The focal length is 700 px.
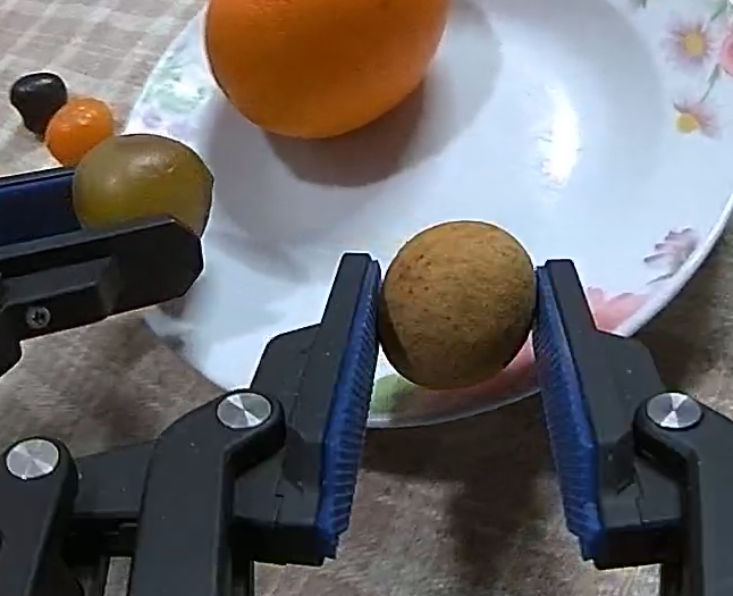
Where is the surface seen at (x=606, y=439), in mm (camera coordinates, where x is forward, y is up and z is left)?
(80, -18, -28)

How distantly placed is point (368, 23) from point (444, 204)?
2.09 inches

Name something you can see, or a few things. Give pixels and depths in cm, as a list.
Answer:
- smaller tan round fruit [457, 302]: 11.1 cm
- white flowered plate [603, 78]: 18.1 cm
- greenish-brown round fruit [143, 181]: 14.8 cm
- large orange [327, 14]: 16.2 cm

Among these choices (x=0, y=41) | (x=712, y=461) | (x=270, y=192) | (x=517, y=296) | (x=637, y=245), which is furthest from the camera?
(x=0, y=41)

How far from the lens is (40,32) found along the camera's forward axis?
1.042 feet

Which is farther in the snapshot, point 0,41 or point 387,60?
point 0,41

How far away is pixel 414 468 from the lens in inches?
6.36

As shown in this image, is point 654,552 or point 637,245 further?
point 637,245

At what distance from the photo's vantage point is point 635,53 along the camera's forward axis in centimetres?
17.4

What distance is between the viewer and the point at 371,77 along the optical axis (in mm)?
174

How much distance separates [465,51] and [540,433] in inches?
4.78

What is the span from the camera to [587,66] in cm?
18.6

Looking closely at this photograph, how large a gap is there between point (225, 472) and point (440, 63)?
6.56 inches

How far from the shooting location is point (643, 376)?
91 millimetres

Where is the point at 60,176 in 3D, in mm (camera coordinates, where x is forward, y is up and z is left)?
(160, 26, 76)

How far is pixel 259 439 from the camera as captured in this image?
0.275 feet

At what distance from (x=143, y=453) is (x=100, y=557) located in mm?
16

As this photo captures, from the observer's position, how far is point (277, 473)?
0.08m
